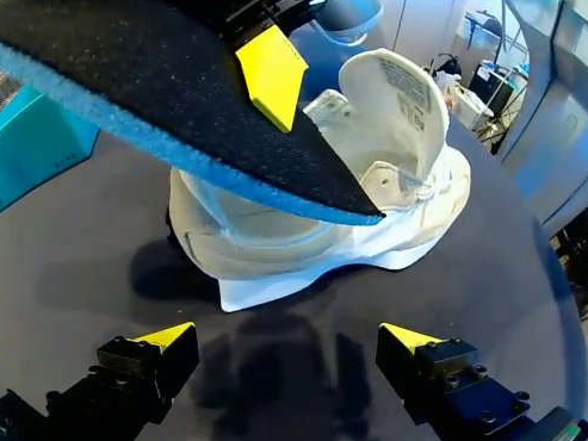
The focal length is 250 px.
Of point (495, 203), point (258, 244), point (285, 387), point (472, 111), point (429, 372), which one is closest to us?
point (429, 372)

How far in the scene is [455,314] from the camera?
0.630ft

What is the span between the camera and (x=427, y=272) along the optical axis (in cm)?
21.5

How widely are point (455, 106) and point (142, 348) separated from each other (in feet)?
7.738

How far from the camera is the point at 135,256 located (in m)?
0.211

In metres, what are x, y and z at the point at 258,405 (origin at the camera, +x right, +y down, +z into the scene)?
(-0.026, 0.138, 0.150)

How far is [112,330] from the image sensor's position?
168 millimetres

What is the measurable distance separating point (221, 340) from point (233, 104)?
0.176 m

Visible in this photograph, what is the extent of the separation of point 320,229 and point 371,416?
15.4 centimetres

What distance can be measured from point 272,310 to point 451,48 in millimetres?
3060

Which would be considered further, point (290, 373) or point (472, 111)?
point (472, 111)

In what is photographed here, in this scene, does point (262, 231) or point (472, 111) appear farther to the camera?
point (472, 111)

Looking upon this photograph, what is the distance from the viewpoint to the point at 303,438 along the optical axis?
0.446 ft

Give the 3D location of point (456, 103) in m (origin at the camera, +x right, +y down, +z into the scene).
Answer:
(1.371, -1.010, 1.643)

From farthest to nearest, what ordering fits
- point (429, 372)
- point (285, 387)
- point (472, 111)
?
point (472, 111) > point (285, 387) > point (429, 372)

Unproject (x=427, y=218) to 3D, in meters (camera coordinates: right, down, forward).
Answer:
(0.108, -0.002, 0.184)

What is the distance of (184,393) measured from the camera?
14.9 cm

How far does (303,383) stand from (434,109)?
19.5 centimetres

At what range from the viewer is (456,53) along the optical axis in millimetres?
1802

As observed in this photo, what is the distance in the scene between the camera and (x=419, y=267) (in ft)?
0.715

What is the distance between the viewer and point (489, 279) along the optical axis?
8.30 inches

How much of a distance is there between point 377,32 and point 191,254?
2.556 m

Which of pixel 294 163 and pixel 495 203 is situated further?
pixel 495 203
